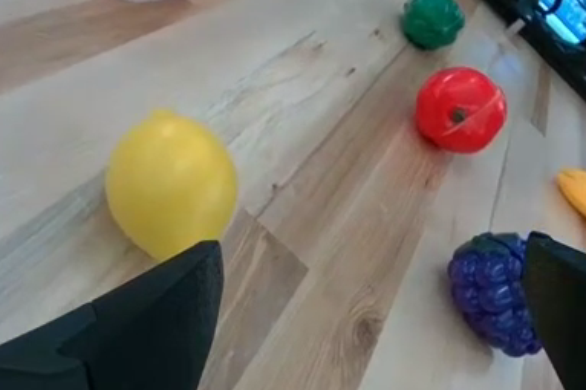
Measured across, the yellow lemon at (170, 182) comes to 0.044m.
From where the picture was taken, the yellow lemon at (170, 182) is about 0.154m away.
